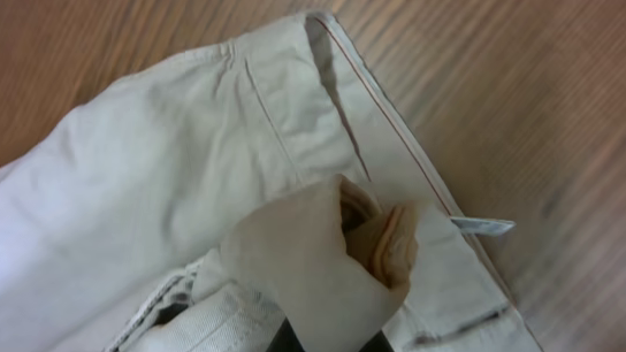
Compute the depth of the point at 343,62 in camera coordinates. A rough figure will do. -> The distance from the camera to the point at 343,62 is 0.22 metres.
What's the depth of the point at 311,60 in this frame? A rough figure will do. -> From the lens, the point at 311,60 is about 0.22 metres away.
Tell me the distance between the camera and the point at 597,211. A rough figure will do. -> The distance from the camera to the point at 597,211 is 0.20 metres.
